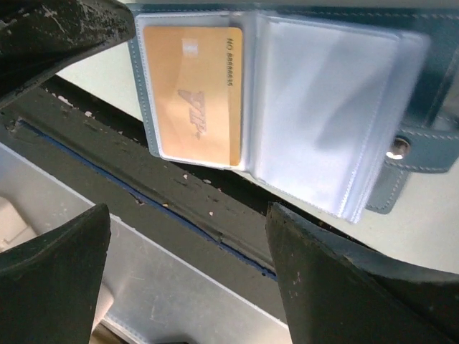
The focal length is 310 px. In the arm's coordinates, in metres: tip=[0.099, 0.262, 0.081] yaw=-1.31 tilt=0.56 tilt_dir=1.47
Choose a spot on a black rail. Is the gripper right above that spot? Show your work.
Black rail: at (169, 193)
Spot straight below the gripper: (236, 148)
Offset right in the image ≈ -0.058 m
Offset up in the image ≈ -0.074 m
Image right, in the arm's axes = (cos(yaw), sin(yaw)) = (cos(-1.31), sin(-1.31)) = (0.258, -0.966)
Image up, in the arm's axes = (-sin(yaw), cos(yaw)) = (0.966, 0.258)
Move = offset right × image right + offset up × image up = -0.058 × (0.258, -0.966) + (-0.074) × (0.966, 0.258) = (-0.086, 0.037) m
Goal = tip + move = (0.099, 0.262) + (-0.086, 0.037) = (0.013, 0.299) m
Distance to move = √((-0.086)² + 0.037²) = 0.094 m
Lined up (within 0.02 m)? 0.094 ≥ 0.02, so no
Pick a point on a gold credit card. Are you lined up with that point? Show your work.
Gold credit card: at (194, 94)
Spot straight below the gripper: (236, 148)
Offset right in the image ≈ -0.026 m
Offset up in the image ≈ 0.032 m
Image right, in the arm's axes = (cos(yaw), sin(yaw)) = (cos(-1.31), sin(-1.31)) = (0.258, -0.966)
Image up, in the arm's axes = (-sin(yaw), cos(yaw)) = (0.966, 0.258)
Move = offset right × image right + offset up × image up = -0.026 × (0.258, -0.966) + 0.032 × (0.966, 0.258) = (0.024, 0.033) m
Goal = tip + move = (0.099, 0.262) + (0.024, 0.033) = (0.123, 0.295) m
Distance to move = √(0.024² + 0.033²) = 0.041 m
Lined up (within 0.02 m)? 0.041 ≥ 0.02, so no
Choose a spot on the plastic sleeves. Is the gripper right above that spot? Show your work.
Plastic sleeves: at (327, 107)
Spot straight below the gripper: (236, 148)
Offset right in the image ≈ 0.044 m
Offset up in the image ≈ 0.044 m
Image right, in the arm's axes = (cos(yaw), sin(yaw)) = (cos(-1.31), sin(-1.31)) = (0.258, -0.966)
Image up, in the arm's axes = (-sin(yaw), cos(yaw)) = (0.966, 0.258)
Move = offset right × image right + offset up × image up = 0.044 × (0.258, -0.966) + 0.044 × (0.966, 0.258) = (0.054, -0.031) m
Goal = tip + move = (0.099, 0.262) + (0.054, -0.031) = (0.153, 0.231) m
Distance to move = √(0.054² + (-0.031)²) = 0.062 m
Lined up (within 0.02 m)? 0.062 ≥ 0.02, so no
